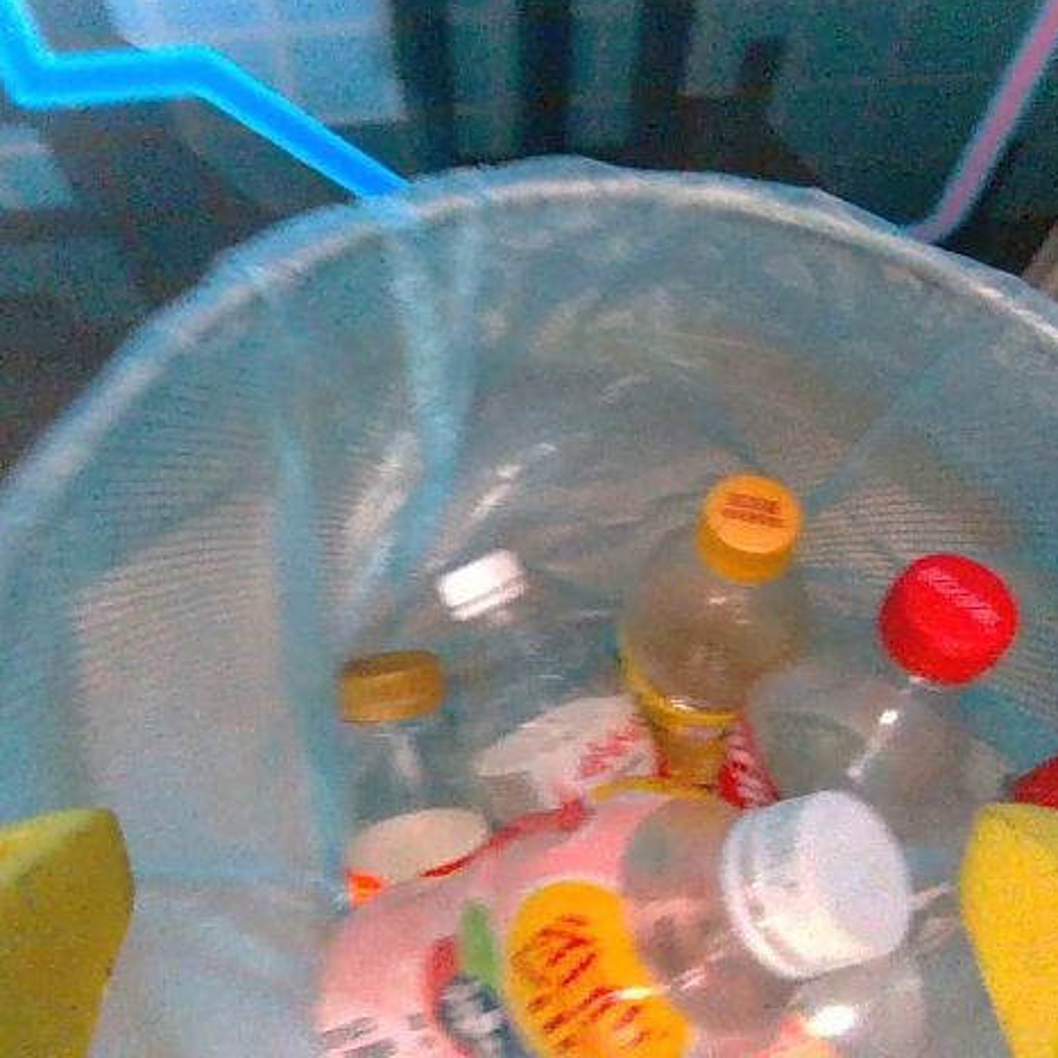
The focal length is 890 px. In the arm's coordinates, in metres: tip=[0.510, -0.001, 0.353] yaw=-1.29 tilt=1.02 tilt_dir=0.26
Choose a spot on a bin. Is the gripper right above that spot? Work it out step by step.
Bin: pixel (211, 492)
Where the gripper would land: (527, 964)
Offset right in the picture ≈ -0.078 m
Offset up in the picture ≈ 0.105 m
Picture right, in the arm's axes = (cos(yaw), sin(yaw)) = (cos(-1.29), sin(-1.29)) = (0.277, -0.961)
Picture up, in the arm's axes = (-sin(yaw), cos(yaw)) = (0.961, 0.277)
Move = offset right × picture right + offset up × picture up = -0.078 × (0.277, -0.961) + 0.105 × (0.961, 0.277) = (0.079, 0.104) m
New position = tip + move = (0.510, -0.001) + (0.079, 0.104) = (0.589, 0.103) m
Length of the move = √(0.079² + 0.104²) = 0.131 m
Lined up (within 0.02 m)? 0.131 ≥ 0.02, so no
